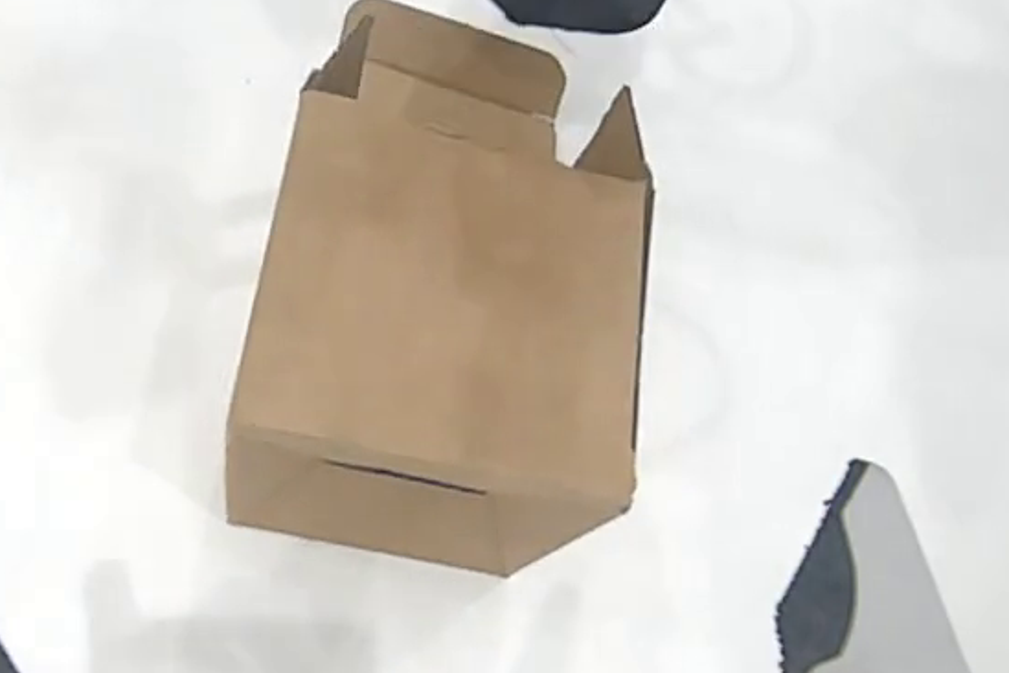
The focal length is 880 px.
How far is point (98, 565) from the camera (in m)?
0.224
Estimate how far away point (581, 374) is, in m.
0.179
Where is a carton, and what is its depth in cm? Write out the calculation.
Position in the image: (447, 326)
Edge pixels: (265, 253), (644, 329)
Size in pixels = √((644 − 265)² + (329 − 253)²) = 387 px
True size ≈ 8.0 cm
Distance = focal length × true size / size in pixels = 880 × 8.0 / 387 = 18.2 cm
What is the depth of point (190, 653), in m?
0.222
